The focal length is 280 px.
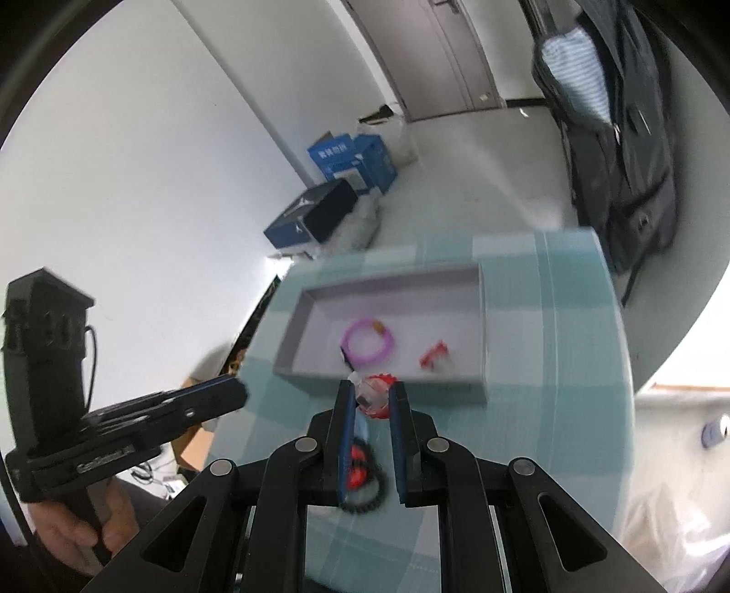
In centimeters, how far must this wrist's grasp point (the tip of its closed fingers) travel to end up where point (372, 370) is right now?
13.7

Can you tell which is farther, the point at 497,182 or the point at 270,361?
the point at 497,182

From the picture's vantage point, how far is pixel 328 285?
10.86 inches

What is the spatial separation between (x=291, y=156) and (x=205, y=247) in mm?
642

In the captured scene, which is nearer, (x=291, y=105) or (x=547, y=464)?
(x=547, y=464)

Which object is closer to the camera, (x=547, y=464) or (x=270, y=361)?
(x=547, y=464)

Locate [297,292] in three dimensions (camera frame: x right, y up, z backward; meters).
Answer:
(-0.109, 0.036, -0.398)

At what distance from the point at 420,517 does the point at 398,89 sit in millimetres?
2612

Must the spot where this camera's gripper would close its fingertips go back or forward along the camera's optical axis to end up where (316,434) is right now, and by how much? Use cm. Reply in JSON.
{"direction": "back", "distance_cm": 4.4}

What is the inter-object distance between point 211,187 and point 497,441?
115.5cm

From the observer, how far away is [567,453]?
15.1 centimetres

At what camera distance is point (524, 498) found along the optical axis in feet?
0.17

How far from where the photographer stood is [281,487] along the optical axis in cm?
6.0

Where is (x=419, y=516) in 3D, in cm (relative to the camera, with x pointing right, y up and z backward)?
(3.5, -15.4, -17.5)

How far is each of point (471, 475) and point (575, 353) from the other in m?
0.19

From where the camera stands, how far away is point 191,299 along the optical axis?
2.875 feet

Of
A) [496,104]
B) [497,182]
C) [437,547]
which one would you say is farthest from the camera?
[496,104]

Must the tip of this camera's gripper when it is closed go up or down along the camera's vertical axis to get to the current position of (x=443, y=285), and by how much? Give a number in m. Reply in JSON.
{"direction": "up", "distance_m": 0.063}

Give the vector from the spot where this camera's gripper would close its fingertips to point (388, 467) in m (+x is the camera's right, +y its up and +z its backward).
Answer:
(0.012, -0.089, -0.080)

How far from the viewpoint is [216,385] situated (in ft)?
0.46

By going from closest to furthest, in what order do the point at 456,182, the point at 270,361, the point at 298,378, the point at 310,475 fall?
the point at 310,475
the point at 298,378
the point at 270,361
the point at 456,182

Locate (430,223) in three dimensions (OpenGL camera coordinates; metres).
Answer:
(0.228, 0.371, -1.062)

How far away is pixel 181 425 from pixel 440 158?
164.9cm

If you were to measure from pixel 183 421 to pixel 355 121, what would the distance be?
6.426 ft

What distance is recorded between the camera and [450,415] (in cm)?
21.5

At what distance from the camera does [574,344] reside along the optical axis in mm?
193

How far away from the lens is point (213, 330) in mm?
960
